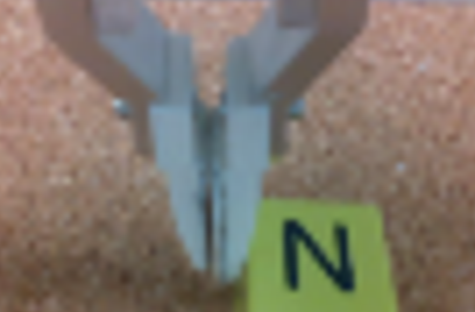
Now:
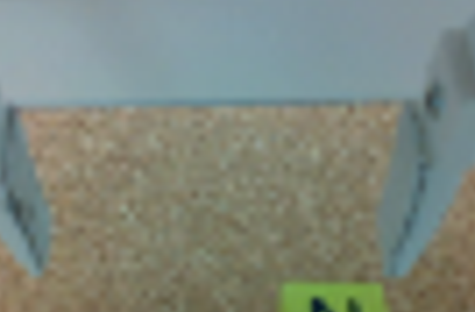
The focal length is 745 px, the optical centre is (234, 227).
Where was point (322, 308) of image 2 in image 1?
[300, 234]
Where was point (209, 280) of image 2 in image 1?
[159, 202]
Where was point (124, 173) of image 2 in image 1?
[59, 69]
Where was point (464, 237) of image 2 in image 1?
out of view
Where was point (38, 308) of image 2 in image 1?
out of view
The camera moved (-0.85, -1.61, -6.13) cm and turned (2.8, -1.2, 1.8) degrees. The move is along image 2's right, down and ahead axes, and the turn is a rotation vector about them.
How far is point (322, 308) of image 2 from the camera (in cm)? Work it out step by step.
Same point in image 1: (300, 234)
Lens distortion: small
Without the rotation = (300, 234) rotated by (-2.8, 1.2, -1.8) degrees = (317, 268)
Shift in y = 268 − 308 = -40 px
Pixels from centre = 268 − 227 = 41 px
Depth = (focal length × move down − pixels from centre × move ahead) / shift = (745 × (-1.61) − 41 × (-6.13)) / (-40) = (-1199.45 − (-251.33)) / (-40) = -948.12 / (-40) = 23.7 cm
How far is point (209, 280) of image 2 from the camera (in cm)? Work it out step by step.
Same point in image 1: (159, 202)
Lens distortion: small
Without the rotation = (159, 202) rotated by (-2.8, 1.2, -1.8) degrees = (175, 241)
Shift in y = 241 − 280 = -39 px
Pixels from centre = 241 − 227 = 14 px
Depth = (focal length × move down − pixels from centre × move ahead) / shift = (745 × (-1.61) − 14 × (-6.13)) / (-39) = (-1199.45 − (-85.82)) / (-39) = -1113.63 / (-39) = 28.6 cm
